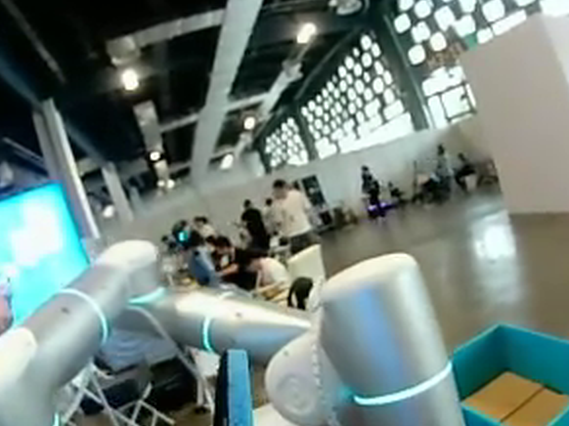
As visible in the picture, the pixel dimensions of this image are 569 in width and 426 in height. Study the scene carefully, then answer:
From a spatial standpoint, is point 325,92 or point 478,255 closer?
point 478,255

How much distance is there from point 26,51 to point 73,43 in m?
0.749

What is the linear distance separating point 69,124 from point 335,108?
5264mm

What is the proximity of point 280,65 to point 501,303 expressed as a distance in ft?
21.990

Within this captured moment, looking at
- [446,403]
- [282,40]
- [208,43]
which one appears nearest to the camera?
[446,403]

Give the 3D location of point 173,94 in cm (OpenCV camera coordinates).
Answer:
(-214.1, -242.9, 781.0)

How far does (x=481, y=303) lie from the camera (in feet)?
10.324

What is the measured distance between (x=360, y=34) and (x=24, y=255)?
8022 millimetres

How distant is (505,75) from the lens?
5055 mm

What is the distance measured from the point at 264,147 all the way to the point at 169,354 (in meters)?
5.935

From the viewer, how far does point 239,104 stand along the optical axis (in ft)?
27.032

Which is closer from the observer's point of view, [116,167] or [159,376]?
[159,376]

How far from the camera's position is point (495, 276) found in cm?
361.7

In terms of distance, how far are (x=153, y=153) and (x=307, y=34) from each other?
12.480 ft

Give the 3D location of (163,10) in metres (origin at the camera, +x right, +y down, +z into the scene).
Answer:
(-1.733, -3.195, 5.613)

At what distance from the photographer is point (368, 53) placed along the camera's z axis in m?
8.026

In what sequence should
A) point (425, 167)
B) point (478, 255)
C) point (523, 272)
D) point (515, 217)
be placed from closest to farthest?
point (523, 272)
point (478, 255)
point (515, 217)
point (425, 167)

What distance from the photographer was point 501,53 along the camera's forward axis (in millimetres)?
4975

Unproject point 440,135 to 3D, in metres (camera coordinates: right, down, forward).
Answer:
(3.138, -1.655, 7.844)

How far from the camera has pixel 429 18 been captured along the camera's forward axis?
698.1 cm

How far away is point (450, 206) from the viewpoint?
7.386 m

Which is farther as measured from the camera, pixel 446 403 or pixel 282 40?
pixel 282 40

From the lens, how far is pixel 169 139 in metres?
8.144
